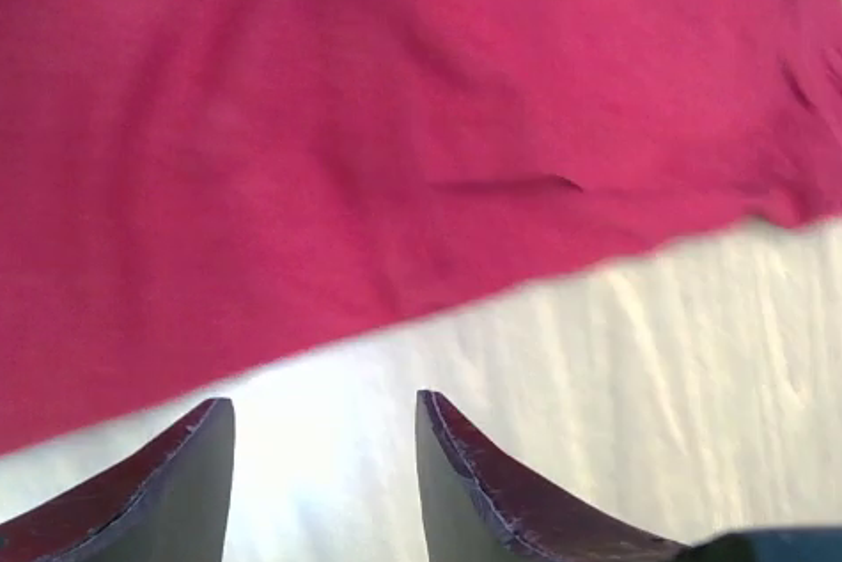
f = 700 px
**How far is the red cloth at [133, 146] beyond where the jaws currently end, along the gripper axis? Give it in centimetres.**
The red cloth at [133, 146]: 11.7 cm.

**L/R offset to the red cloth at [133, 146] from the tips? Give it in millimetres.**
67 mm to the left, more or less.

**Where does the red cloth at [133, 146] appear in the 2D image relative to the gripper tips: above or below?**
In the 2D image, the red cloth at [133, 146] is above the gripper tips.

